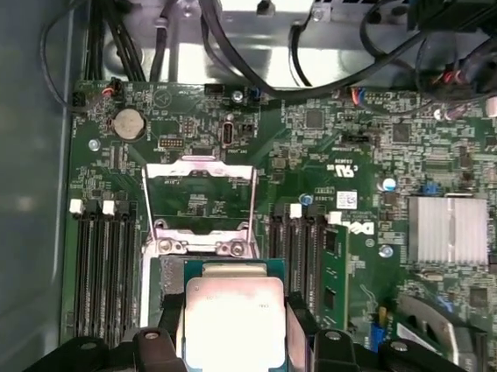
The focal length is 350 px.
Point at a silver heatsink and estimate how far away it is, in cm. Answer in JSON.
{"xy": [447, 225], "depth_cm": 21.6}
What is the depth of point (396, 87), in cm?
24.3
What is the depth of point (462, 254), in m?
0.215
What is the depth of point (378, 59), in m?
0.223
